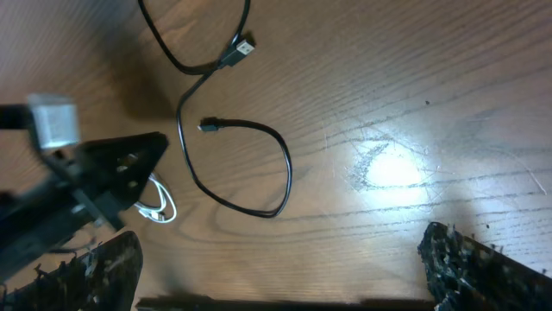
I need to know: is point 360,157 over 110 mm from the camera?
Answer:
yep
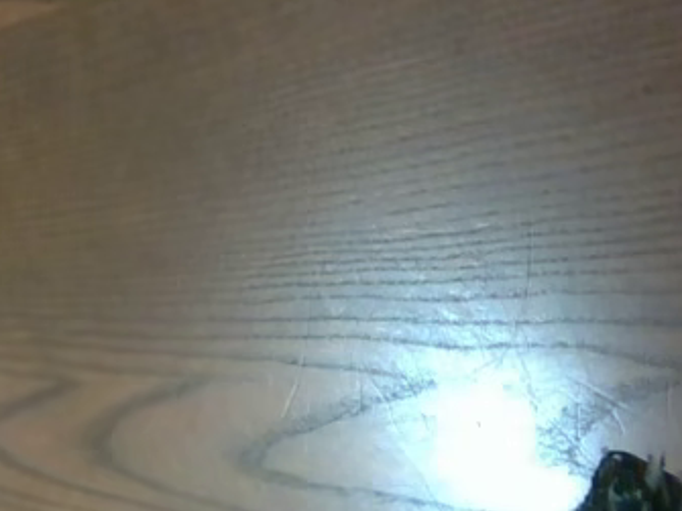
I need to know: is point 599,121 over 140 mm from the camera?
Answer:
yep
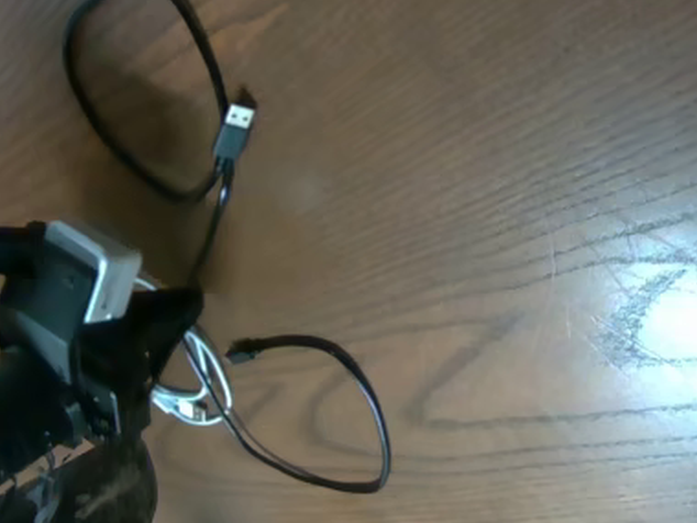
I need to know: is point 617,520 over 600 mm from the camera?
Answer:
nope
